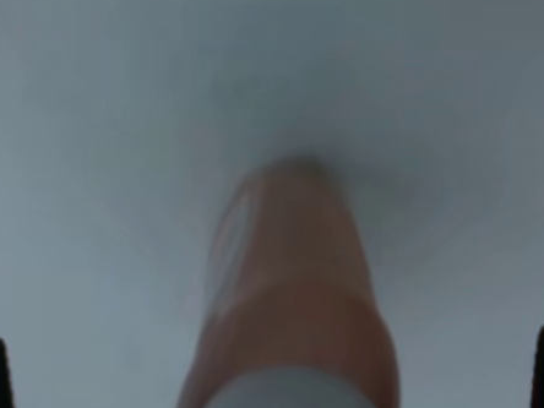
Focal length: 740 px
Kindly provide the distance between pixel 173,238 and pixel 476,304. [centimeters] About 9.3 centimeters apart.
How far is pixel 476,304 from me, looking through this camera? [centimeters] Maybe 22.6 centimeters.
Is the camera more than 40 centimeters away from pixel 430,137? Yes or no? no
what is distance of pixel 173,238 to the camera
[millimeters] It's 216 millimeters away.
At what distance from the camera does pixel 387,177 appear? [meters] Roughly 0.218 meters.
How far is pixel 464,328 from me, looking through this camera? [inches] It's 9.0 inches away.
